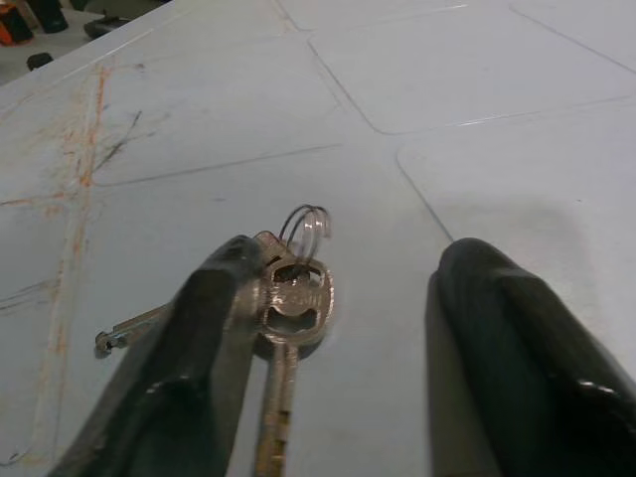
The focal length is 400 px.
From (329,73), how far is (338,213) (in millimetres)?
94

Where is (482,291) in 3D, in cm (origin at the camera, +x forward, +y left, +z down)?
(8.3, -3.5, 1.2)

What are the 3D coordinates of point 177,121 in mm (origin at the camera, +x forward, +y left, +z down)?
(172, 59, -48)

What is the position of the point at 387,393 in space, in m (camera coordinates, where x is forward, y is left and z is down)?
(0.085, -0.015, 0.034)

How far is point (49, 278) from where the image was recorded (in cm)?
11.8

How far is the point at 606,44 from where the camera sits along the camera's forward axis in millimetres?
183

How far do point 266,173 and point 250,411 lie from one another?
3.18 inches

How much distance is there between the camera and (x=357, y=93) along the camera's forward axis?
173 mm

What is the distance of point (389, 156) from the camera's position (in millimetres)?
142

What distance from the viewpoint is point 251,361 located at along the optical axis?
0.315ft

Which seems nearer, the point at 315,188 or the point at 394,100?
the point at 315,188

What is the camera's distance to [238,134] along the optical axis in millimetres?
160

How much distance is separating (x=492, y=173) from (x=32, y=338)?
0.143m

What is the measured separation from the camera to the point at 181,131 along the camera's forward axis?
166 millimetres

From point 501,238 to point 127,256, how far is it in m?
0.110

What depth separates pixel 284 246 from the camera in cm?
11.6

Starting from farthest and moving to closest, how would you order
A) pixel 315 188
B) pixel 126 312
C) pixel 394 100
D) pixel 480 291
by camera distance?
1. pixel 394 100
2. pixel 315 188
3. pixel 126 312
4. pixel 480 291

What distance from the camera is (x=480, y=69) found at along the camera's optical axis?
17.8 centimetres

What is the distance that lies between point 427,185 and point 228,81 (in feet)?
0.378

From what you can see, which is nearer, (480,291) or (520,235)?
(480,291)

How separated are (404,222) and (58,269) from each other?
10.5 cm

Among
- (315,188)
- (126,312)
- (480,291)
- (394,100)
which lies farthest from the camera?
(394,100)

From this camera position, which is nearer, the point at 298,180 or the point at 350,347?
the point at 350,347
